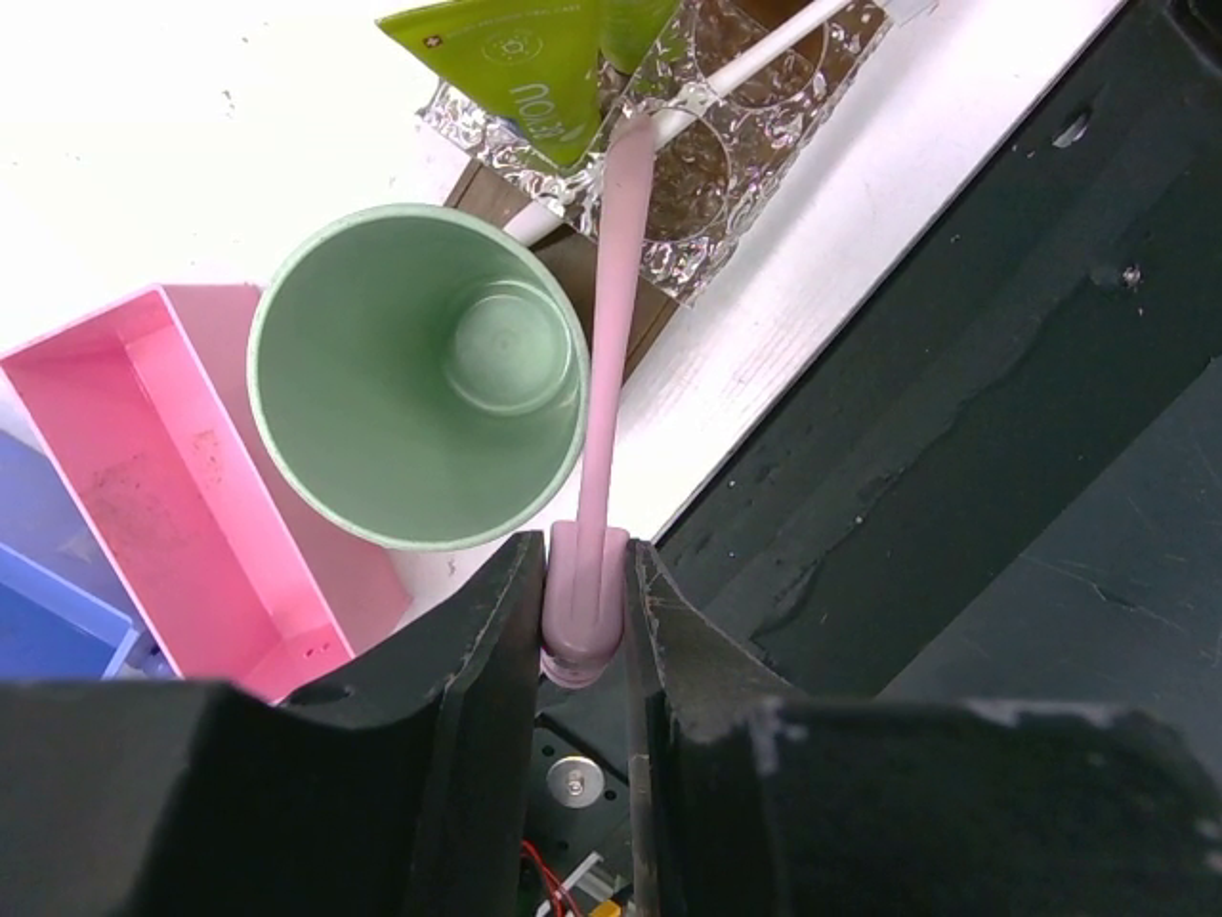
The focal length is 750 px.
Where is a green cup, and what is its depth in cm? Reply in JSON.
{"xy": [417, 367], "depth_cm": 29.0}
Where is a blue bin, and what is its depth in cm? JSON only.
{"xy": [69, 619], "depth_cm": 37.0}
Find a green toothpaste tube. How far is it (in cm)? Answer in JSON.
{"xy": [520, 56], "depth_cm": 16.8}
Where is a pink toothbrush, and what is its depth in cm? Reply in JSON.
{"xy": [583, 597], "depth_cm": 14.0}
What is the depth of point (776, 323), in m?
0.33
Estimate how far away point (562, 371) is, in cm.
31.4
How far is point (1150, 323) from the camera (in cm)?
32.4
